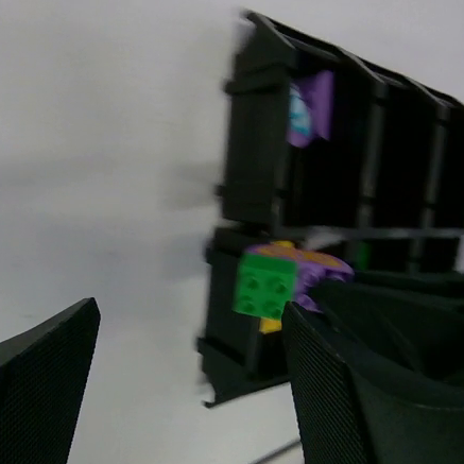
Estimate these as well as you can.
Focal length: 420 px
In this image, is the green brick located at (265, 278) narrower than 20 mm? No
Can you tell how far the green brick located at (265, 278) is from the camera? 230 mm
